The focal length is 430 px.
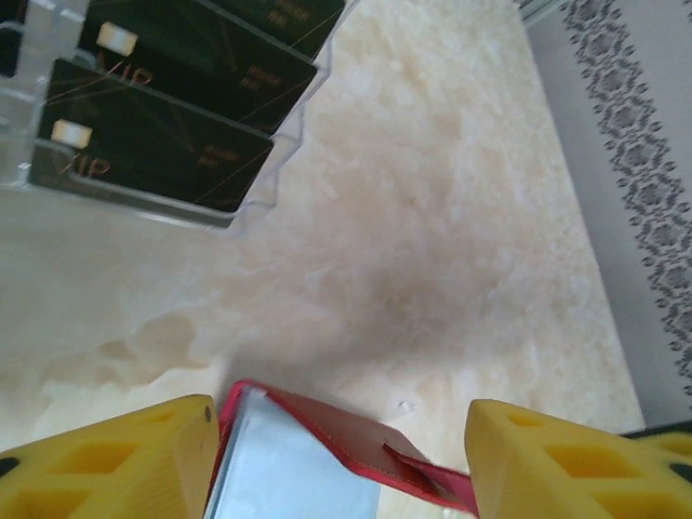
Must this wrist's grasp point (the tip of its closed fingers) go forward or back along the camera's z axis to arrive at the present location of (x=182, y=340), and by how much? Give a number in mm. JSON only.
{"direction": "forward", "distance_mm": 97}

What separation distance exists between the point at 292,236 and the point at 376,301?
0.073 meters

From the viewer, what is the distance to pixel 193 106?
167 mm

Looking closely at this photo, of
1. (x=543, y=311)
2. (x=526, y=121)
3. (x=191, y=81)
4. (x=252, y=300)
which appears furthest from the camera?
(x=526, y=121)

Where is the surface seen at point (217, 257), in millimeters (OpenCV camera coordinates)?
(-61, -3, 213)

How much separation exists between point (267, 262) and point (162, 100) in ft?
0.322

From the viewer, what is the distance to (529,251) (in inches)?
17.70

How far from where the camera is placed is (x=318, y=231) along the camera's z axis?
0.261 metres

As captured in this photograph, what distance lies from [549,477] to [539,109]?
632 millimetres

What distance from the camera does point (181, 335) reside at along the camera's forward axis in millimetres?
191

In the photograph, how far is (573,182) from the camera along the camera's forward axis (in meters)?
0.652

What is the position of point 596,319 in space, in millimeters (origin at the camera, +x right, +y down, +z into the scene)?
(320, 70, 524)

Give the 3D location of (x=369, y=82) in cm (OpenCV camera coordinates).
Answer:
(2.4, -14.3, 33.6)

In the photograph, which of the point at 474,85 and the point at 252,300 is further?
the point at 474,85

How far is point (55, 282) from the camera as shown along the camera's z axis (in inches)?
6.48

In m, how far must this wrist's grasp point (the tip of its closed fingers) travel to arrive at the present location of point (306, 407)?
0.091

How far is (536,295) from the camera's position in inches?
17.10

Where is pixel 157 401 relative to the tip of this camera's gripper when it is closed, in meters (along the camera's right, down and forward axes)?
(-0.077, 0.024, 0.084)

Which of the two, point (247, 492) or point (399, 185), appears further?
point (399, 185)

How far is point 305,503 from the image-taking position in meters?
0.200

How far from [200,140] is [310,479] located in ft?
0.538

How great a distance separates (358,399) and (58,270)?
165mm

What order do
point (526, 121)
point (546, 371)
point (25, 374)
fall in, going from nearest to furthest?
point (25, 374) → point (546, 371) → point (526, 121)

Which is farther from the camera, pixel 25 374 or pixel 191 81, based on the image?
pixel 191 81

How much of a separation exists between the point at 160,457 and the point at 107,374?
0.397 feet

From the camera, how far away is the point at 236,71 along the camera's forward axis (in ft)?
0.572

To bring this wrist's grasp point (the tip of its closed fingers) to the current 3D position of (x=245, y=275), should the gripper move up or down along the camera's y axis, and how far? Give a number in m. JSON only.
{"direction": "up", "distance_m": 0.028}
